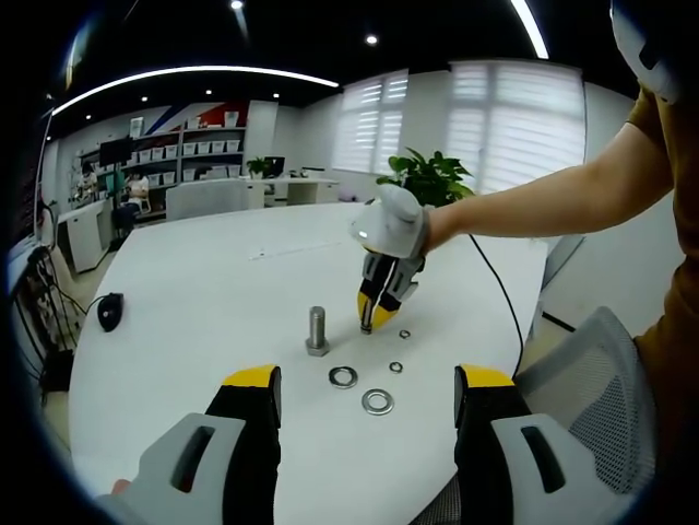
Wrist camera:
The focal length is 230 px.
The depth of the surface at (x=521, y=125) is 156 cm.
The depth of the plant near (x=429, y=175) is 87 cm.
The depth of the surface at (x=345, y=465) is 16 cm.
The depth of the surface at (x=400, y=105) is 260 cm.
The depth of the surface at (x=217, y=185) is 94 cm.
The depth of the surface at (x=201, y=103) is 279 cm.
